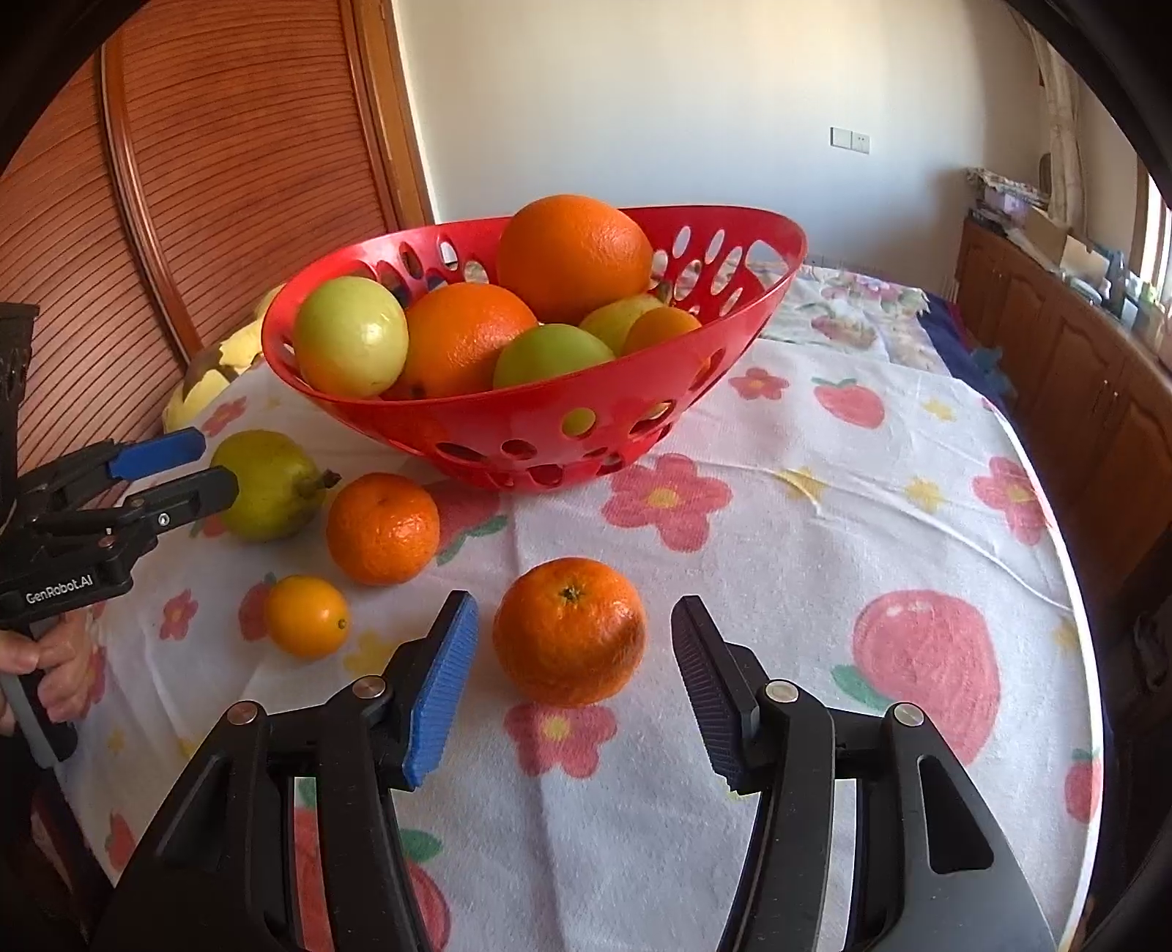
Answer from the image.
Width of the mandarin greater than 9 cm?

No

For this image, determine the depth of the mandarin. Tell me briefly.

Maybe 11.7 cm.

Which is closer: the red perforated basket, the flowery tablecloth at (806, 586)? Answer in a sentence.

The red perforated basket is closer.

